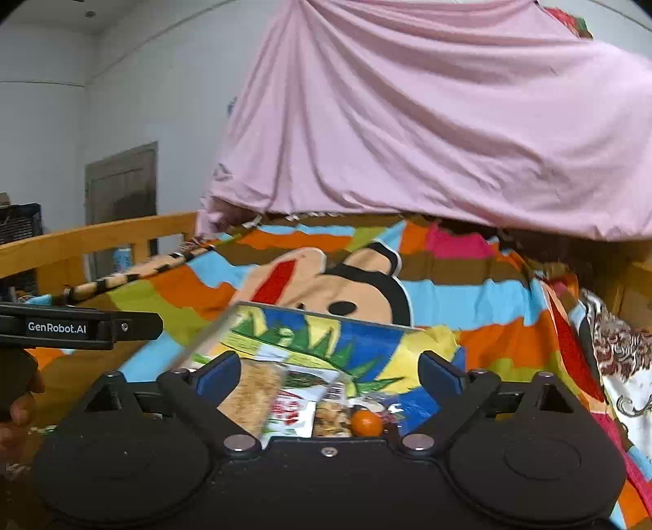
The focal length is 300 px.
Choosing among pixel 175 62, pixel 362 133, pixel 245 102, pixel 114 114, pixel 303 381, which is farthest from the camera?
pixel 114 114

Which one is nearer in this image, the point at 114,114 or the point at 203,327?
the point at 203,327

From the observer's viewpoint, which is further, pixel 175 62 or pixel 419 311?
pixel 175 62

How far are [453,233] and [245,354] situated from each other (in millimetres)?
438

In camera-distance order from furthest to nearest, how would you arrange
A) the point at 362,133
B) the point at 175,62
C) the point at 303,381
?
the point at 175,62
the point at 362,133
the point at 303,381

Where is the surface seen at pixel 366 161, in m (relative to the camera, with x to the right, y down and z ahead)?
(0.089, -0.288, 0.691)

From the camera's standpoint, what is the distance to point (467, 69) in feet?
1.71

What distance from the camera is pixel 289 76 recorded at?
83.0 cm

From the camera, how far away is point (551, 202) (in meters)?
0.46

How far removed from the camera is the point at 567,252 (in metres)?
0.61

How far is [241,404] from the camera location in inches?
11.00

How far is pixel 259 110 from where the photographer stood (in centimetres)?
82.5

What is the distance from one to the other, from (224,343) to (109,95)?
6.537 ft

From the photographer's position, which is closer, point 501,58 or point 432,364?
point 432,364

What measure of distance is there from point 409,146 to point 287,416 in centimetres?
61.0

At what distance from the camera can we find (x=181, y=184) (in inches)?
47.95

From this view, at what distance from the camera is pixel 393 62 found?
2.074 ft

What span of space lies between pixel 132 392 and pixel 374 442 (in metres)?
0.07

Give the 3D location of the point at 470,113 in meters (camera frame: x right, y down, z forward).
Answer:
(0.299, -0.355, 0.528)

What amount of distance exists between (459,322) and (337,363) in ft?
0.64

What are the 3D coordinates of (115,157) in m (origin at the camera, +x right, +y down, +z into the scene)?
(-1.262, -0.727, 1.358)

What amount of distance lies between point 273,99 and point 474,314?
0.84 metres

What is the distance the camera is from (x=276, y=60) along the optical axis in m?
0.82
